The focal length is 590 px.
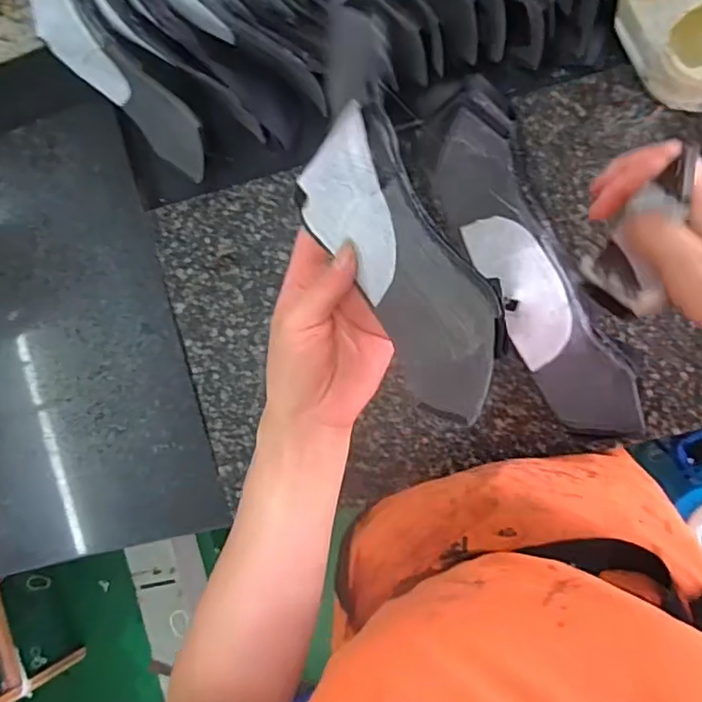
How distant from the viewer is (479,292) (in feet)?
0.929

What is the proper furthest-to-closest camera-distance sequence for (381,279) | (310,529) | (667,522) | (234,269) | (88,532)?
(88,532) > (234,269) > (667,522) > (310,529) > (381,279)

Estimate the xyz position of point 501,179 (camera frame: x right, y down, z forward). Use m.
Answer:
(0.138, -0.158, 0.527)

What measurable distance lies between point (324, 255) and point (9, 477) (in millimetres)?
541

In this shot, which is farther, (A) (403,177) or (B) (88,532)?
(B) (88,532)

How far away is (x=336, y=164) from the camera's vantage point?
13.10 inches

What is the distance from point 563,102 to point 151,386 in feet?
1.633

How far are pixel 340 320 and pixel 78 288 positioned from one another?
1.271 ft

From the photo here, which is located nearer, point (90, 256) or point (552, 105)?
point (552, 105)

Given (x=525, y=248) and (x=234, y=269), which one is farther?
(x=234, y=269)

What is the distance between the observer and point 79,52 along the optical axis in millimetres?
518

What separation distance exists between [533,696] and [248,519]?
198 mm

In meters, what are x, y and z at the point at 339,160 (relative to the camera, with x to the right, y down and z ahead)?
(-0.006, -0.109, 0.332)

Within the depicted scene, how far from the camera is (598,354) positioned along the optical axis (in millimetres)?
539

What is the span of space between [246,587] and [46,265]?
0.440 metres

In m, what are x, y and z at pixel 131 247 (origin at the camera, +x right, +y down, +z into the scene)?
(-0.227, -0.109, 0.614)

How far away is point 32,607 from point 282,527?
153.5cm

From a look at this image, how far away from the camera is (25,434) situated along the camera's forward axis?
0.673 metres

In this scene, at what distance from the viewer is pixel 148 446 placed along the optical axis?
0.639m

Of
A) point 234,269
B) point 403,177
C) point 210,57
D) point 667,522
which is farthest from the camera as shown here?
point 234,269

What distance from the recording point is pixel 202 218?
60.0 cm

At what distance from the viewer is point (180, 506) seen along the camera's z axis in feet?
2.099

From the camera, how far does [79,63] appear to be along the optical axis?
530 millimetres
